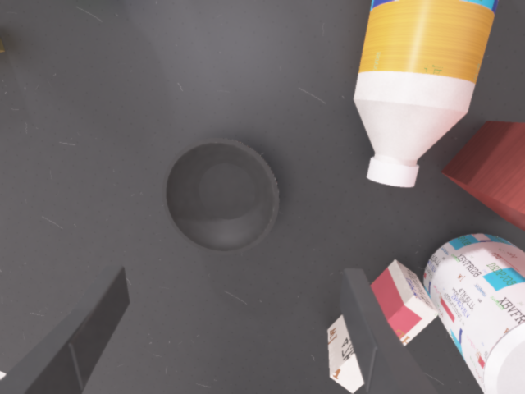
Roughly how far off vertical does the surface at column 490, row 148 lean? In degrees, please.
0

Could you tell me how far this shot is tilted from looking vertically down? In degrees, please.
17

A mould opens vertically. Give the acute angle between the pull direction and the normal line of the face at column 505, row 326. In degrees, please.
90

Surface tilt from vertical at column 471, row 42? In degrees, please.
59

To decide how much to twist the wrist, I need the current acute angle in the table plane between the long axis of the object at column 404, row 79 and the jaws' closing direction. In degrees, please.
84

